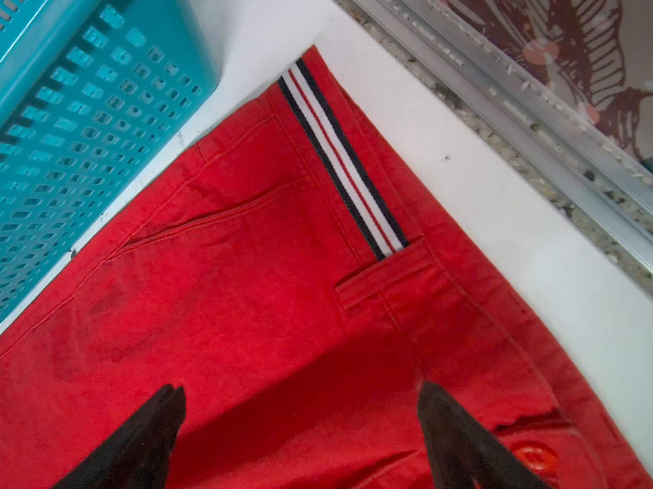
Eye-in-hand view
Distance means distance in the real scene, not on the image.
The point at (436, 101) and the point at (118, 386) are 272 millimetres apart.
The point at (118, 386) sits 181 millimetres from the camera.
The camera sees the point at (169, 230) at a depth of 183 millimetres.
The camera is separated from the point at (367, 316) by 157 millimetres.
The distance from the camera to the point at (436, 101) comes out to 167 millimetres.
